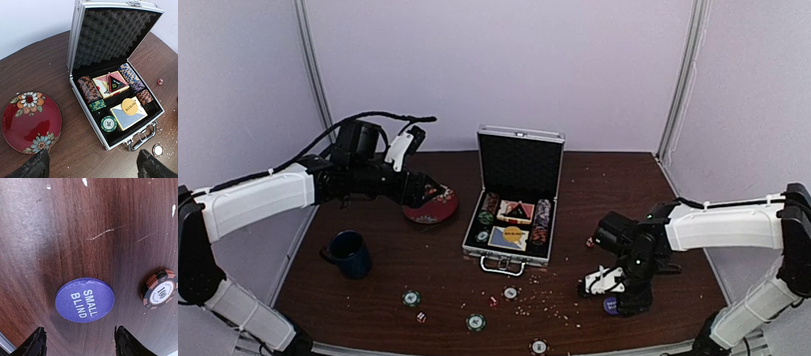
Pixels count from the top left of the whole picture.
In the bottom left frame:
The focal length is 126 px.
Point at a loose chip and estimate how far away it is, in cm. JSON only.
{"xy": [160, 289], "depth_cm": 9.0}
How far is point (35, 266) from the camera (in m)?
0.080
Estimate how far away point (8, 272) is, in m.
0.082
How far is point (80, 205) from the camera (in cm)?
6.4
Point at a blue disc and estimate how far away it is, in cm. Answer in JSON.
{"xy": [85, 299], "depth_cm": 9.3}
